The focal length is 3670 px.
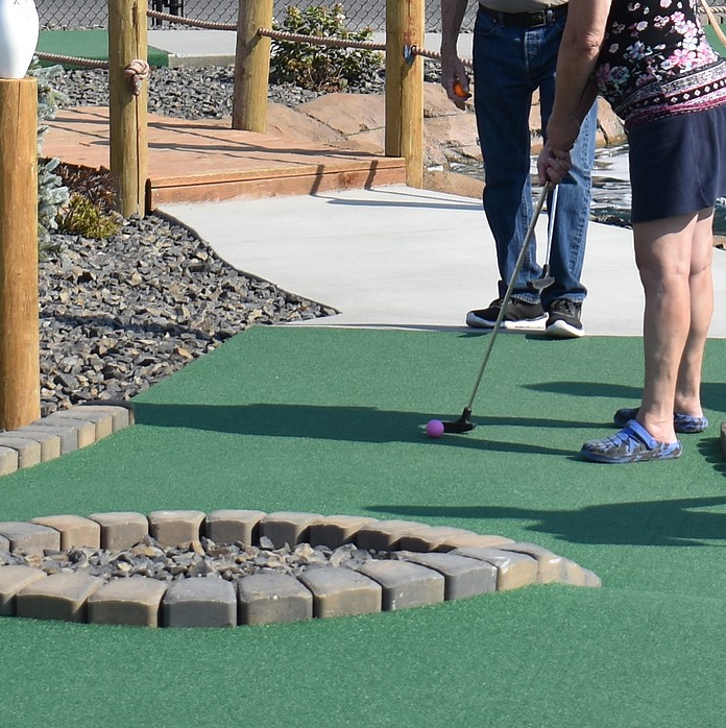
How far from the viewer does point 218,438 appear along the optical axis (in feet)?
33.6

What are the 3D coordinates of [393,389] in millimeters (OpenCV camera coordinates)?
(94, 78, 11194)

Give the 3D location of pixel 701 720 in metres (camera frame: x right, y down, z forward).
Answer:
(0.59, 0.62, 6.39)

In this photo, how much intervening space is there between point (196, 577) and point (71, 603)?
389mm

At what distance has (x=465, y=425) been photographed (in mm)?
10281

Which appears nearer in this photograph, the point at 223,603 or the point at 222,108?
the point at 223,603

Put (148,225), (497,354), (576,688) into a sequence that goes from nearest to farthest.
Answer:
(576,688)
(497,354)
(148,225)

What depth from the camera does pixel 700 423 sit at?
10162 millimetres

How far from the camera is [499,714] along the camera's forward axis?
645 cm

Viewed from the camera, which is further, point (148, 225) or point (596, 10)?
point (148, 225)

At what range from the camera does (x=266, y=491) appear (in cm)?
930

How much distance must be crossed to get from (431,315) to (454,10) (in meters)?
1.19

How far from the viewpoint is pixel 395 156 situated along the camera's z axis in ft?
58.4

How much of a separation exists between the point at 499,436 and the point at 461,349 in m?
1.79

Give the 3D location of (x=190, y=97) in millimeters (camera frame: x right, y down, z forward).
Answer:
(-1041, -1607, 22132)

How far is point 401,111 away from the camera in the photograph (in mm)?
17717

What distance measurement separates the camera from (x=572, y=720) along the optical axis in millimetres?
6397

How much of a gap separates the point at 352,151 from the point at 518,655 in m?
11.6

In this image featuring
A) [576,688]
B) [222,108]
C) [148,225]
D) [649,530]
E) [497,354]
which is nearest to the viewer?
[576,688]

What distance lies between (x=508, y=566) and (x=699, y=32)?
7.12 feet

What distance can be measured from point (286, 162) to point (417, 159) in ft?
2.36

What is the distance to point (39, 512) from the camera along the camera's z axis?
8.96 meters

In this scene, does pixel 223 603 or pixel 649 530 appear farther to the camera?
pixel 649 530
